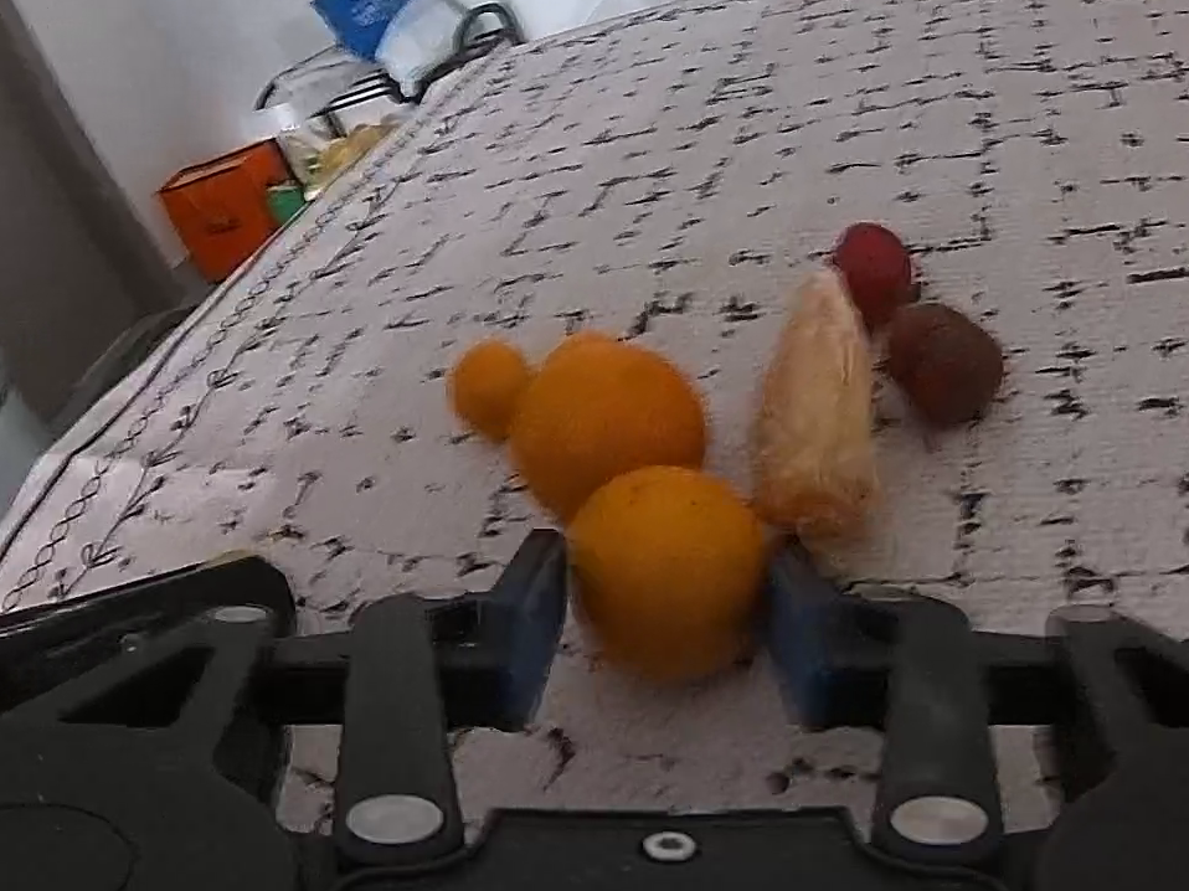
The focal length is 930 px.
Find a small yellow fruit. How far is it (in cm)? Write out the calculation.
Pixel: (488, 382)
Edges: (471, 427), (505, 340)
Span in the image = sqrt((505 - 471)^2 + (427 - 340)^2) = 93 px
Real span ≈ 2.4 cm
Depth = focal length * real span / span in the image = 930 * 2.4 / 93 = 24.0 cm
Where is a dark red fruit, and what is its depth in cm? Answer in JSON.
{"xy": [880, 277], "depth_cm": 20.9}
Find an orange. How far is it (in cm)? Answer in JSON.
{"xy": [667, 551], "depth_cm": 13.1}
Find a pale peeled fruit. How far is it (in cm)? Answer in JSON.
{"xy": [812, 428], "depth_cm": 16.2}
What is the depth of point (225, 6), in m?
2.066
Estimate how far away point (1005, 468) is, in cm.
17.3
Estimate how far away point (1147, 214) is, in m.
0.213
